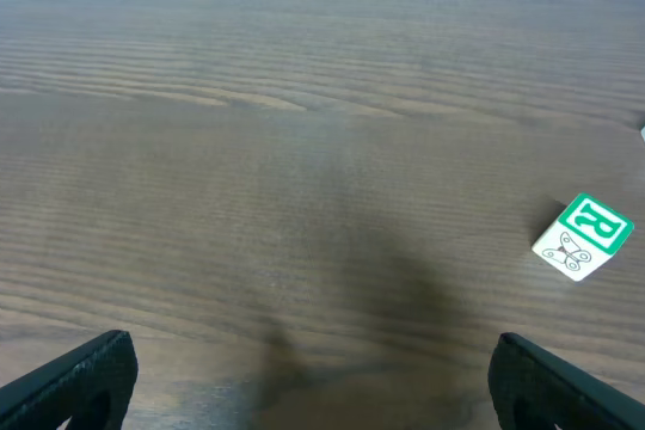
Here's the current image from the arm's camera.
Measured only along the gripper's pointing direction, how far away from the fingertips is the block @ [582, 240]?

4.0 in

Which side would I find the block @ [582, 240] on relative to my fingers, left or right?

right

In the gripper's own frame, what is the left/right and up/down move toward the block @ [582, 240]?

right 5.5 in, down 1.0 in

